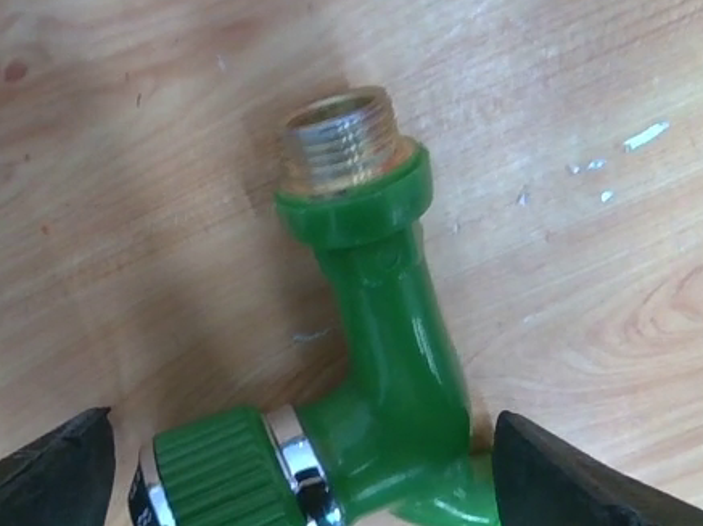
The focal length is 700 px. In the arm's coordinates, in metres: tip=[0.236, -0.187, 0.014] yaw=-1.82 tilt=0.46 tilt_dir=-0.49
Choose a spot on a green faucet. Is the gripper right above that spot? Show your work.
Green faucet: pixel (254, 484)
Where the gripper would land: (301, 424)
Offset right in the picture ≈ -0.010 m
Offset up in the picture ≈ 0.000 m
Picture right, in the arm's axes = (cos(yaw), sin(yaw)) = (cos(-1.82), sin(-1.82)) = (-0.247, -0.969)
Picture up, in the arm's axes = (-sin(yaw), cos(yaw)) = (0.969, -0.247)
Move = offset right × picture right + offset up × picture up = -0.010 × (-0.247, -0.969) + 0.000 × (0.969, -0.247) = (0.002, 0.010) m
Goal = tip + move = (0.236, -0.187) + (0.002, 0.010) = (0.238, -0.177) m
Distance to move = √(0.002² + 0.010²) = 0.010 m
Lined up (within 0.02 m)? 0.010 < 0.02, so yes
